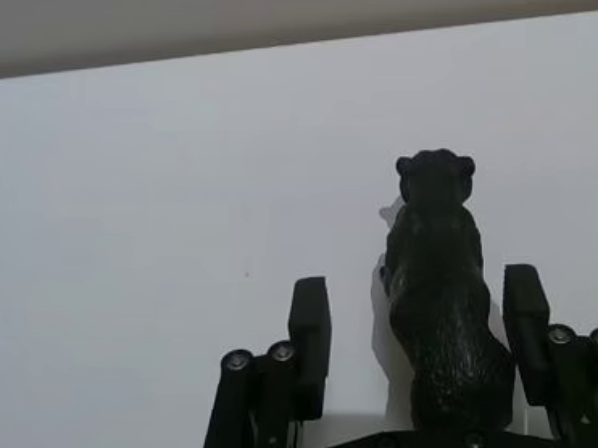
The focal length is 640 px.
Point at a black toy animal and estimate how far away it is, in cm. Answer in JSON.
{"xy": [440, 298], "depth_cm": 15.3}
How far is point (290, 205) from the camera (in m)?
0.212
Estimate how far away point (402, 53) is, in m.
0.253
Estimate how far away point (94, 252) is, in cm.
19.8
